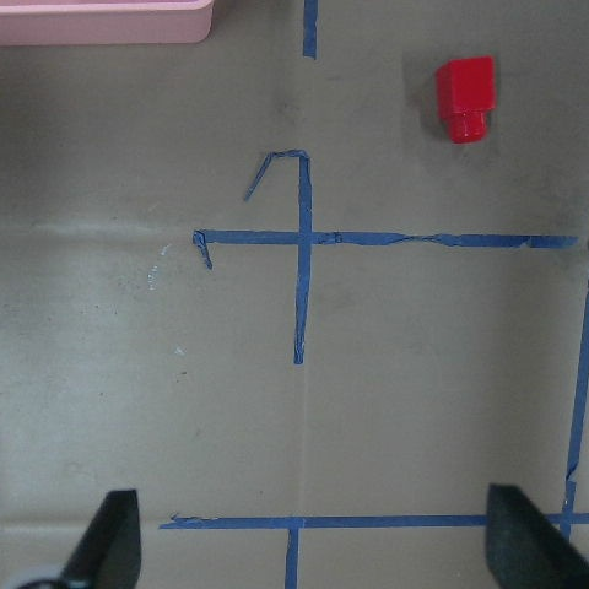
Question: Give me the longest visible dimension of the small red one-stud plastic brick. Round it. Tell me briefly.
Answer: I make the small red one-stud plastic brick about 6 cm.

Question: narrower than 7.4 cm, the small red one-stud plastic brick? Yes or no?
Answer: Yes

